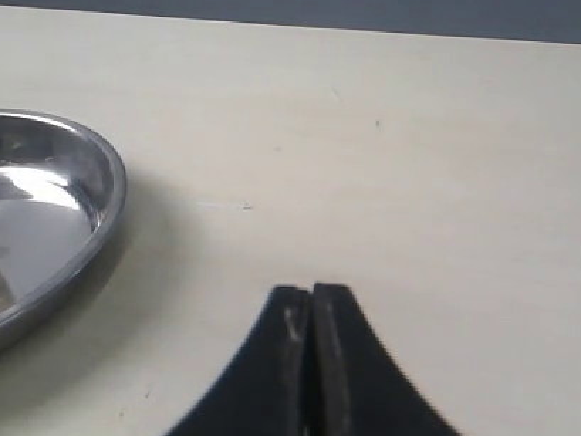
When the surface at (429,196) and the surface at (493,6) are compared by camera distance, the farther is the surface at (493,6).
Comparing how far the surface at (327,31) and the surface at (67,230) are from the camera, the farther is the surface at (327,31).
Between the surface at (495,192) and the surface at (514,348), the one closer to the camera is the surface at (514,348).
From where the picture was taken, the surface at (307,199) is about 16.4 inches away.
